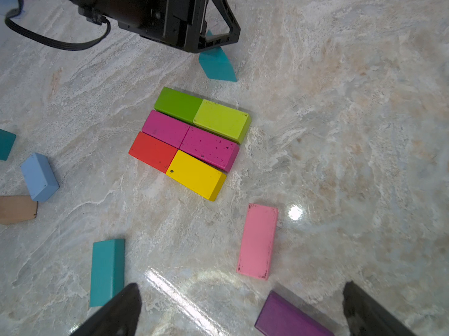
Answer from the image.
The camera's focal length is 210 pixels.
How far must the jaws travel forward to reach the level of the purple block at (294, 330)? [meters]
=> I'd say 0.035 meters.
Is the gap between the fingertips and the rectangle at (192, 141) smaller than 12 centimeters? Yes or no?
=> no
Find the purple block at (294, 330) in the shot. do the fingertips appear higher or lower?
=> The fingertips are higher in the shot.
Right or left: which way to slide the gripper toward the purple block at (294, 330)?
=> Pretty sure it's right.
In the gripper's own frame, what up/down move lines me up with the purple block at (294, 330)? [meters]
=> Go 0.091 meters down.
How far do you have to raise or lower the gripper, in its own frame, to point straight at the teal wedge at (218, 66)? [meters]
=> Shift 0.087 meters up.
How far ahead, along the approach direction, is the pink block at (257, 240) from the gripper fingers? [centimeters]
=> Roughly 8.2 centimeters ahead of the tips.
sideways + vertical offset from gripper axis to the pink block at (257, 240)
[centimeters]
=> Move 1.1 centimeters right and 4.6 centimeters down.
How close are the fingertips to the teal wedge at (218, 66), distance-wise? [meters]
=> 0.227 meters, roughly.
